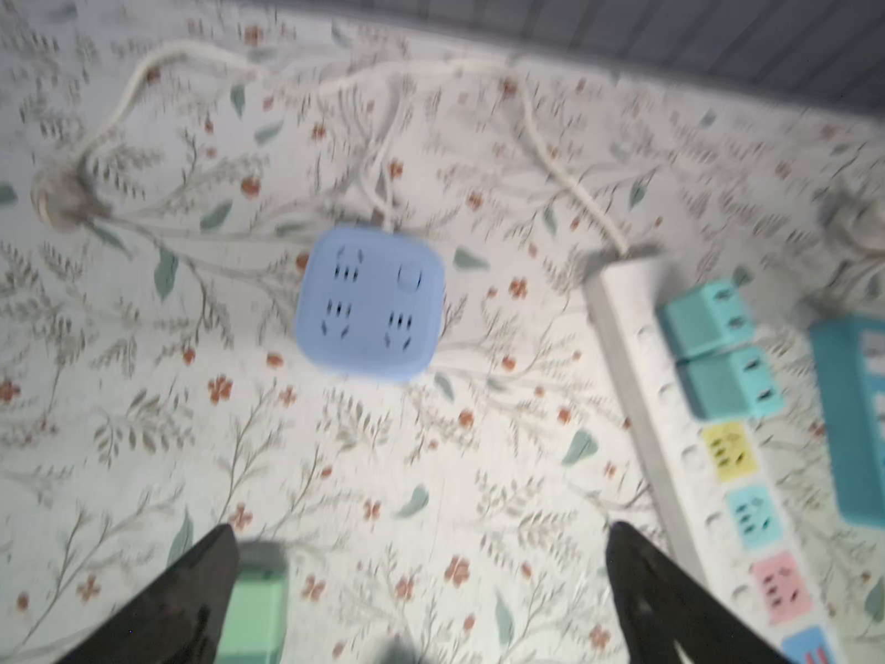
**Question:** Seen from the camera, which direction should I sweep my arm to get from the light-blue socket block near (860, 361) over to the blue socket block near (706, 321): right or left?
**Answer:** left

**Question:** Would a leftward swipe starting at the blue socket block near (706, 321), as seen by the camera, head toward the light-blue socket block near (860, 361)?
**Answer:** no

